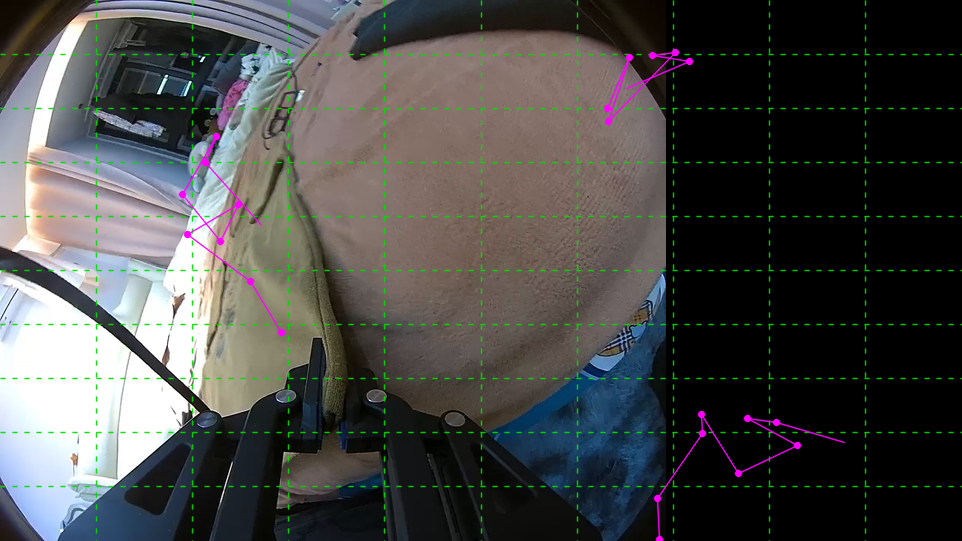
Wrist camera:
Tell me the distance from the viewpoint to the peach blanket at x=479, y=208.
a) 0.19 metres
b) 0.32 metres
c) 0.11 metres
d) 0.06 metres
c
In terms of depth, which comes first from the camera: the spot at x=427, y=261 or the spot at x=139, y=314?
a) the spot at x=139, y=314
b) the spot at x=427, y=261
b
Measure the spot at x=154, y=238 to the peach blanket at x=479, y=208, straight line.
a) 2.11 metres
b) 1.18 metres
a
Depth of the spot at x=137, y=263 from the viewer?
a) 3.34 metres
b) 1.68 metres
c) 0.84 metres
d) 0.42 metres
b
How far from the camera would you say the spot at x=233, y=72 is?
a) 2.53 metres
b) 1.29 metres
b
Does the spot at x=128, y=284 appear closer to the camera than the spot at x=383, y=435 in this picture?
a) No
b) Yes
a
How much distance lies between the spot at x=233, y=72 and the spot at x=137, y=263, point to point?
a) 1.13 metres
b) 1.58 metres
b
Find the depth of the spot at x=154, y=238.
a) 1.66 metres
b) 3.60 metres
a
